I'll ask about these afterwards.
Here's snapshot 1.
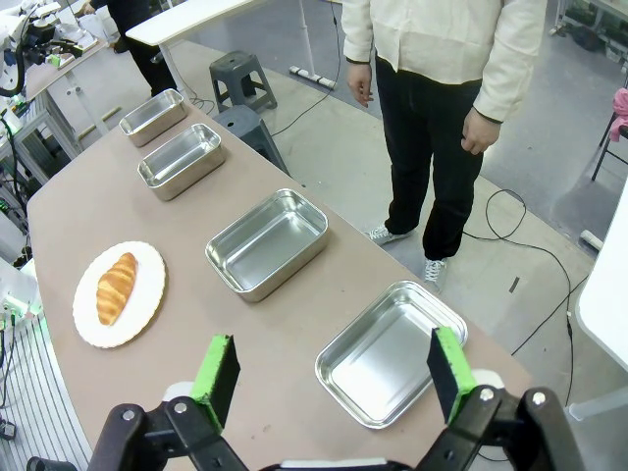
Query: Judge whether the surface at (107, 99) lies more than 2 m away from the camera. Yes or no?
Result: Yes
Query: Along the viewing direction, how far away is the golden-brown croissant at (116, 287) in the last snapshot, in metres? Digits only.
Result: 0.568
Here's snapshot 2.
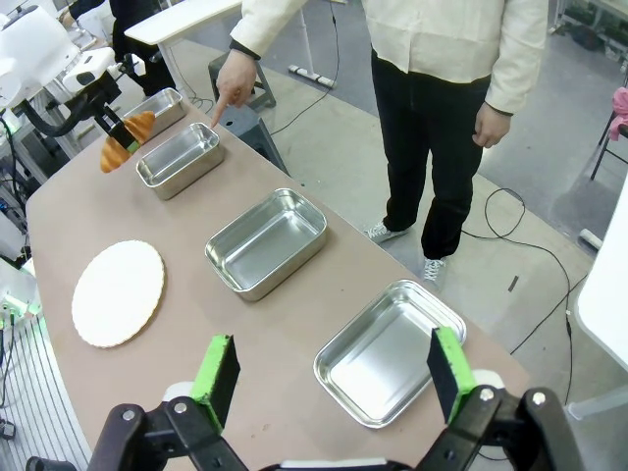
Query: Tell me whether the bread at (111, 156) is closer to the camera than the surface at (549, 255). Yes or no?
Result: Yes
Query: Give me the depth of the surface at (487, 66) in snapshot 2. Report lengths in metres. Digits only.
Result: 0.643
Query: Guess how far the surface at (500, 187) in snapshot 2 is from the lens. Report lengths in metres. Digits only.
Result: 1.663
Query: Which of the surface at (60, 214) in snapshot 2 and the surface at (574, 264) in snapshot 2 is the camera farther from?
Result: surface at (574, 264) in snapshot 2
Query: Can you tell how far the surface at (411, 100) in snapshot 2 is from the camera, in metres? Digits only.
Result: 0.846
